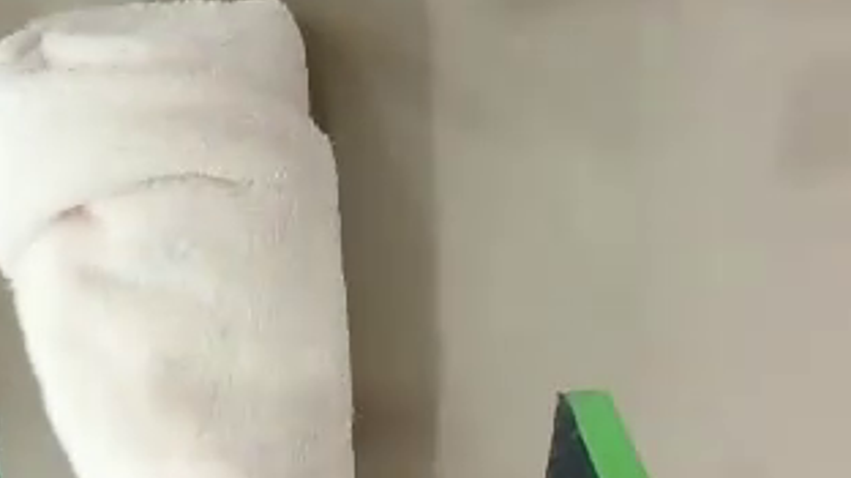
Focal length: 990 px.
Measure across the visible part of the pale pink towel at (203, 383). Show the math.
Physical size ≈ 7.2 cm
Edge pixels: (45, 401), (351, 367)
Size in the image = √((351 - 45)² + (401 - 367)²) = 308 px
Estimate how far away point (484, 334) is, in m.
0.241
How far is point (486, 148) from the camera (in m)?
0.225
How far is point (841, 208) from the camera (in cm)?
18.4
